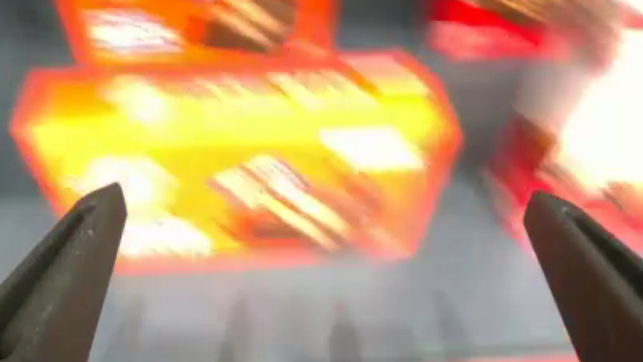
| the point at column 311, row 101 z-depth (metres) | 0.24 |
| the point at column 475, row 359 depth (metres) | 0.28 |
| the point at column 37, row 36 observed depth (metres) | 0.42 |
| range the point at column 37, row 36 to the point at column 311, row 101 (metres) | 0.30 |
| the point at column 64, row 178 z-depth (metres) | 0.23 |
